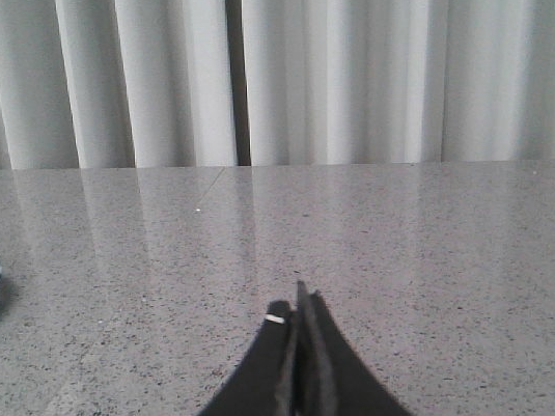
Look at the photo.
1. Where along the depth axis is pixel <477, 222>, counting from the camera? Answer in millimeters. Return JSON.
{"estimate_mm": 496}
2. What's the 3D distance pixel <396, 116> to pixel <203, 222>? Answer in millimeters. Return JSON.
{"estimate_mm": 340}
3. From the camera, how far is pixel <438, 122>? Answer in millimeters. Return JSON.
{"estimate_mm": 720}
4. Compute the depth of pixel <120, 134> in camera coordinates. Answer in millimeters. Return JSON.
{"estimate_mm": 795}
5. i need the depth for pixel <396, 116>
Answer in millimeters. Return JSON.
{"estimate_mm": 717}
